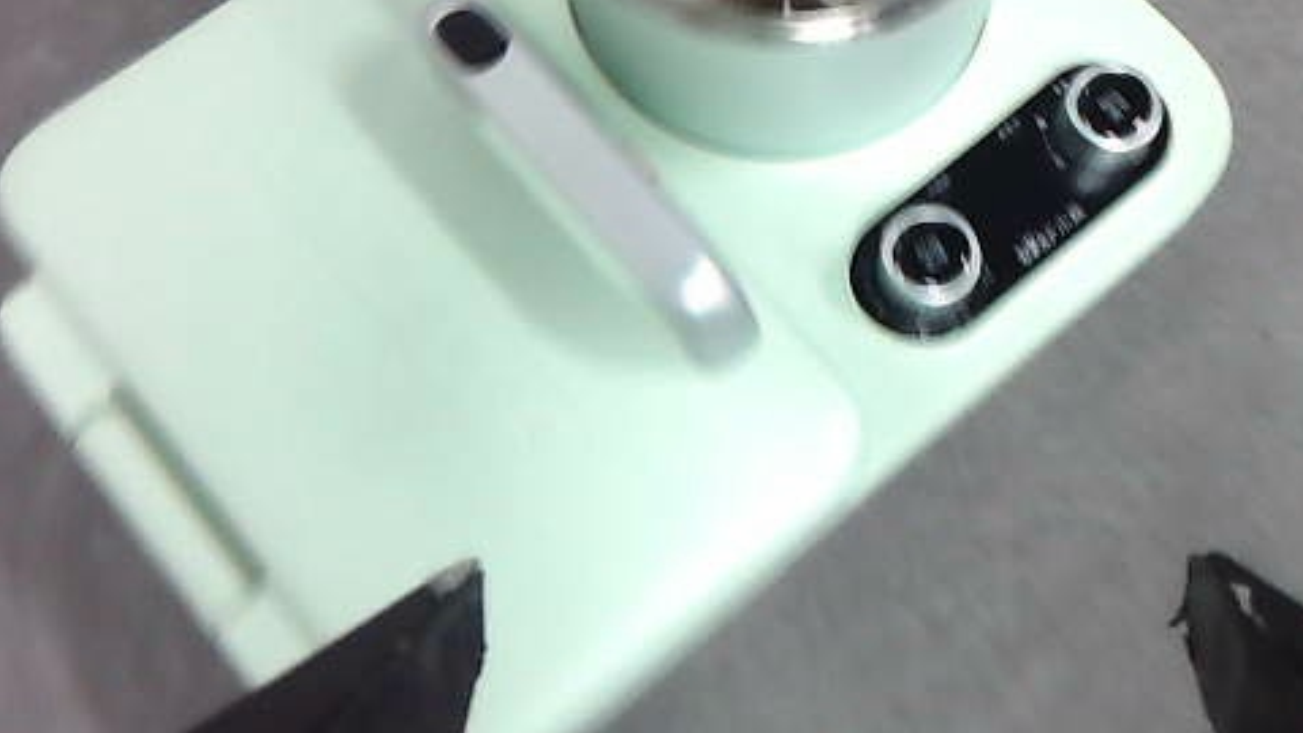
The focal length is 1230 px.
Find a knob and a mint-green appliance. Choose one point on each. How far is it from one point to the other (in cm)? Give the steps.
Knob: at (1108, 123), depth ≈ 42.2 cm
Mint-green appliance: at (386, 302), depth ≈ 37.4 cm
Gap in the image plane ≈ 23.7 cm
Depth gap = 42.2 − 37.4 = 4.8 cm
Total distance = √(gap in the image plane² + depth gap²) = √(23.7² + 4.8²) = 24.2 cm
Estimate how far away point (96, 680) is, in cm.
42.3
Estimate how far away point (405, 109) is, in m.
0.393
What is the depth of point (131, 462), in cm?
37.2
